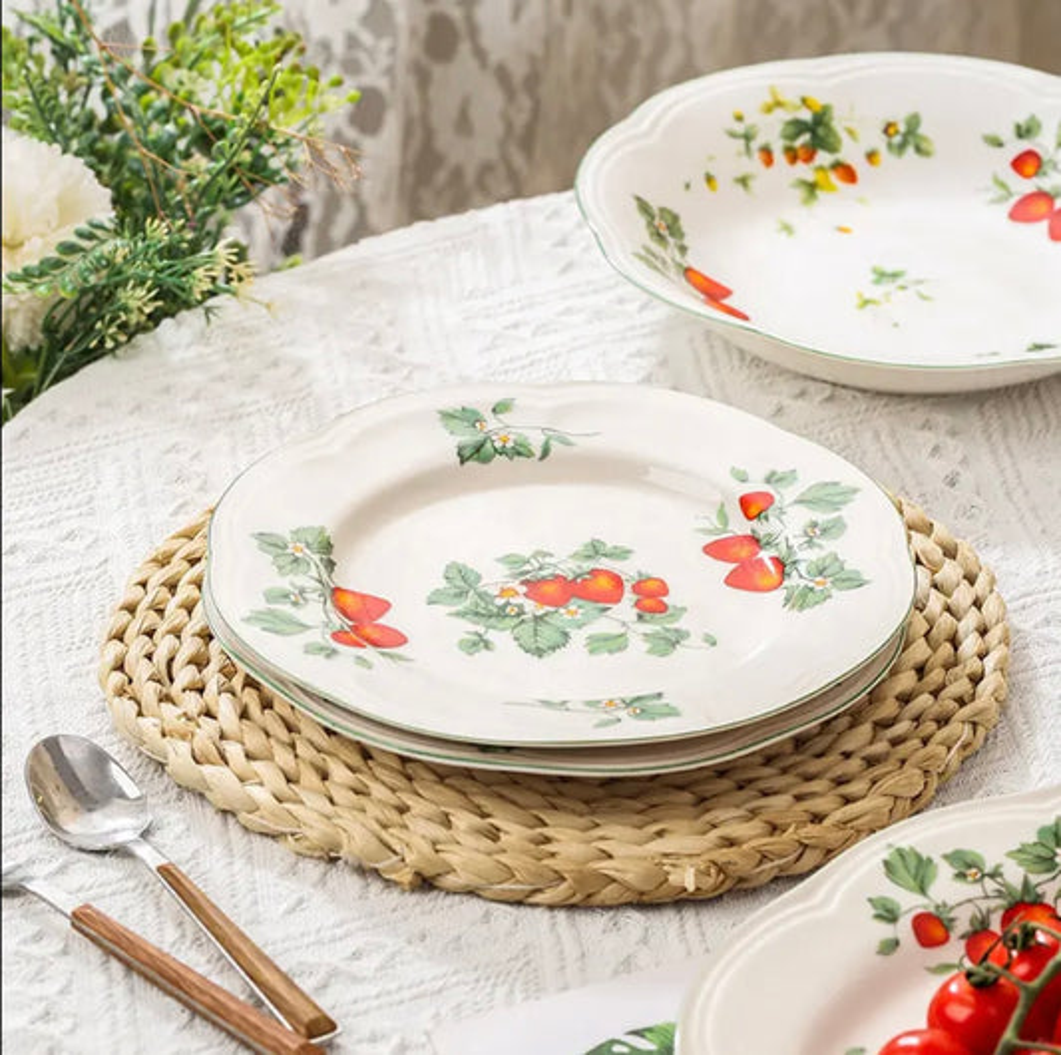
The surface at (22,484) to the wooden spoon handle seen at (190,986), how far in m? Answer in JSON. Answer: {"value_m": 0.337}
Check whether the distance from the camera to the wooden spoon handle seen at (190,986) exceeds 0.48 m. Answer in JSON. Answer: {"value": true}
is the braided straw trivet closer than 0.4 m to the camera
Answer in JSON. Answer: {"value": false}
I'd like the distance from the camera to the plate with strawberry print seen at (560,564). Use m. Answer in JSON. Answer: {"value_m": 1.040}
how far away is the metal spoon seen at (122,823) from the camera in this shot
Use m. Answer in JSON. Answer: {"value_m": 0.939}
